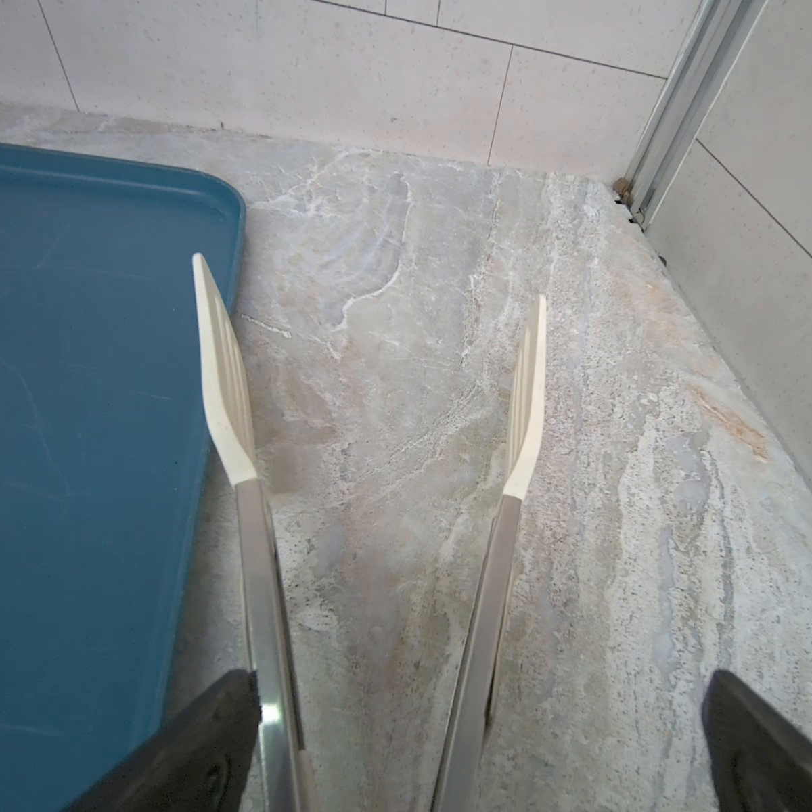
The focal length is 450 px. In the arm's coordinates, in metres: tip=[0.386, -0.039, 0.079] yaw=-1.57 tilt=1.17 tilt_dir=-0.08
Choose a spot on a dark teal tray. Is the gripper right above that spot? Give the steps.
Dark teal tray: pixel (25, 432)
Where the gripper would land: (423, 750)
Offset right in the picture: about -0.153 m
Offset up in the picture: about 0.088 m
Picture right, in the arm's axes = (cos(yaw), sin(yaw)) = (cos(-1.57), sin(-1.57)) = (0.001, -1.000)
Picture up, in the arm's axes = (-sin(yaw), cos(yaw)) = (1.000, 0.001)
Move = offset right * picture right + offset up * picture up = -0.153 * (0.001, -1.000) + 0.088 * (1.000, 0.001) = (0.088, 0.153) m
Goal = tip + move = (0.386, -0.039) + (0.088, 0.153) = (0.474, 0.114) m
Distance to move = sqrt(0.088^2 + 0.153^2) = 0.177 m
Lined up (within 0.02 m)? 0.177 >= 0.02, so no
